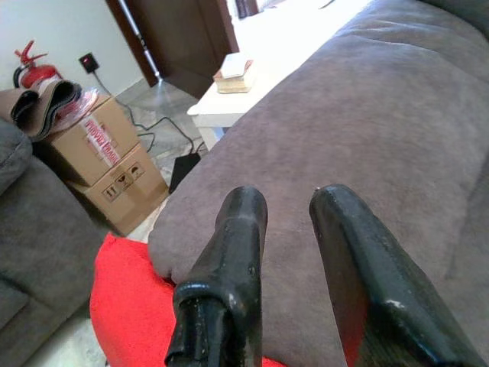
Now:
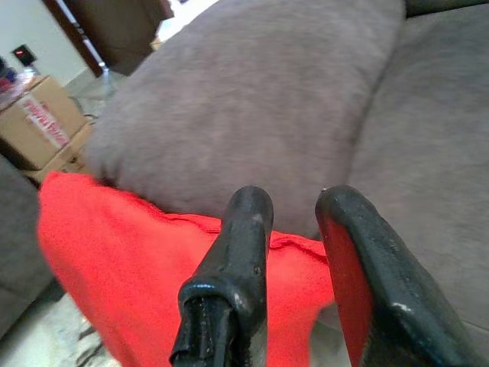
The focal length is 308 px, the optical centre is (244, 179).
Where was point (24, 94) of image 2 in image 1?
[87, 115]
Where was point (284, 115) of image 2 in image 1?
hidden
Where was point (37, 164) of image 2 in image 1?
[88, 181]
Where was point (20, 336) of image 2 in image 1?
[52, 348]
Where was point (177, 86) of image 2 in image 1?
hidden
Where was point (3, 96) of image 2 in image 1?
[68, 117]
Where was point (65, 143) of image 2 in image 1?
[116, 162]
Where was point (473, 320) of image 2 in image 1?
out of view
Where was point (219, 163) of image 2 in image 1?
[302, 312]
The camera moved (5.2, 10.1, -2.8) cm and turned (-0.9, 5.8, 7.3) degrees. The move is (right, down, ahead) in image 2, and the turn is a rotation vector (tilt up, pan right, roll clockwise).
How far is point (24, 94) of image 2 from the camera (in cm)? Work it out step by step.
In image 1: (87, 115)
Lens distortion: small
Corrected for the turn = (87, 115) rotated by (0.9, -5.8, -7.3) degrees = (37, 130)
Shift in y = 130 - 94 = 36 px
Pixels from centre = 130 - 179 = -49 px
Depth = (focal length * move down - pixels from centre * move ahead) / shift = (308 * 10.1 - (-49) * (-2.8)) / 36 = (3110.8 - 137.2) / 36 = 2973.6 / 36 = 82.6 cm
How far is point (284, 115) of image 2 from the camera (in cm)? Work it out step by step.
In image 1: hidden, so can't triangulate
Depth by eye: about 27.5 cm
